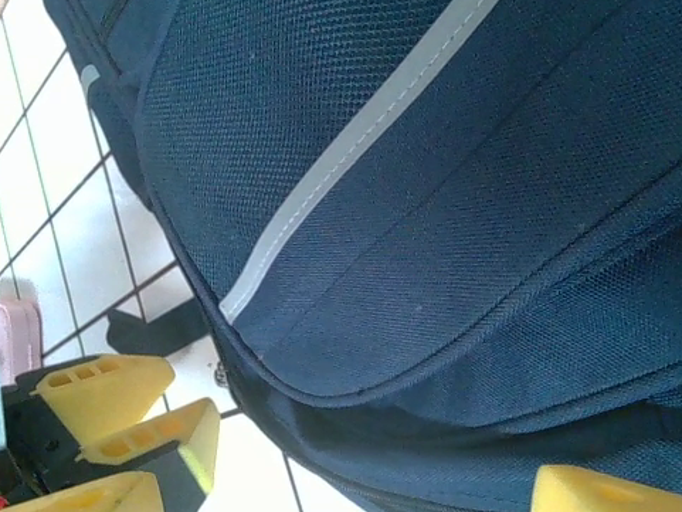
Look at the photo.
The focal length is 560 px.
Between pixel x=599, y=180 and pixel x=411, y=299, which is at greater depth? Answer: From the camera's viewpoint, the farther of pixel x=599, y=180 and pixel x=411, y=299 is pixel x=411, y=299.
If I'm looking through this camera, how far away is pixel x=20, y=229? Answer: The camera's distance to pixel x=20, y=229 comes out to 505 mm.
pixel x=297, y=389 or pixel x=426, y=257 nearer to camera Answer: Measured from the camera, the closer of pixel x=297, y=389 and pixel x=426, y=257 is pixel x=426, y=257.
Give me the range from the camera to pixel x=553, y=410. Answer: In camera coordinates, pixel x=553, y=410 has a depth of 146 mm.
